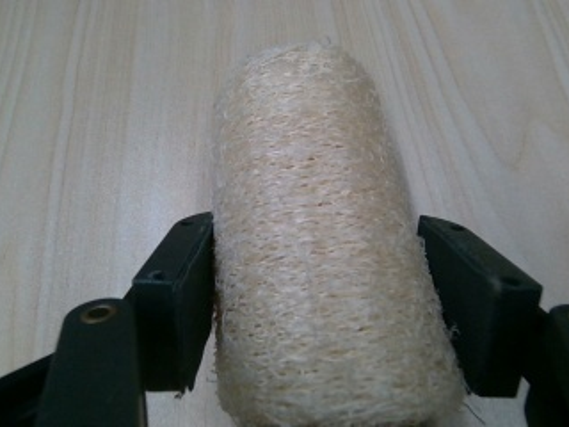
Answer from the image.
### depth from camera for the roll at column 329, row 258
71 mm

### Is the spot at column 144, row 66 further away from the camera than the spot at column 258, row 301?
yes

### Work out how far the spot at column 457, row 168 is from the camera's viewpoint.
128 mm

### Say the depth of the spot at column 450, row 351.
73 mm

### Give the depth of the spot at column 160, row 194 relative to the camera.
129 mm

